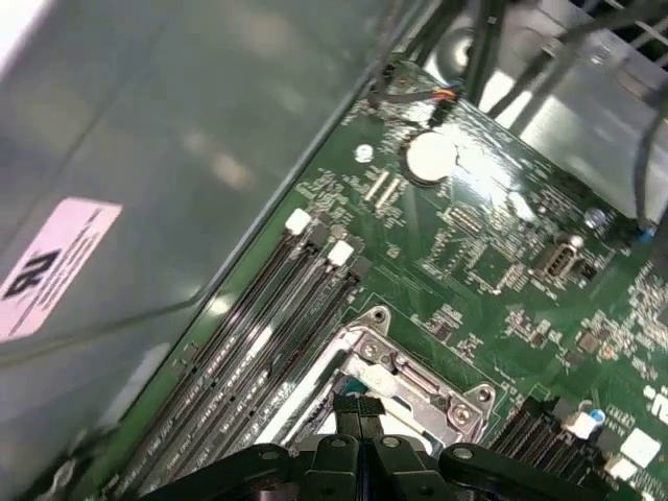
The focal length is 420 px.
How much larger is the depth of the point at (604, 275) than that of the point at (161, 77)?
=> Estimated 11.1 cm.
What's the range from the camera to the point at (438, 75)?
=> 19.4 cm or so.
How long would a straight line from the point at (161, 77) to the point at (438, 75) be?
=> approx 16.1 cm
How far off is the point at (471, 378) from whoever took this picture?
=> Estimated at 17.8 cm.
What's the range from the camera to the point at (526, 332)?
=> Maybe 17.7 cm.
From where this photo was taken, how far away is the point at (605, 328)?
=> I'd estimate 17.6 cm.
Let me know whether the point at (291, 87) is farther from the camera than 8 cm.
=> Yes.
